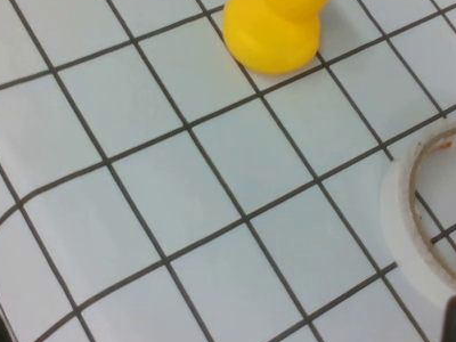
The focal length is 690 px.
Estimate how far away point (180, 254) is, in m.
0.281
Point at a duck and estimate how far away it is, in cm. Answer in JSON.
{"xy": [276, 15], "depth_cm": 30.9}
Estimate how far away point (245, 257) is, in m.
0.288
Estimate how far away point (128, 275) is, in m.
0.272
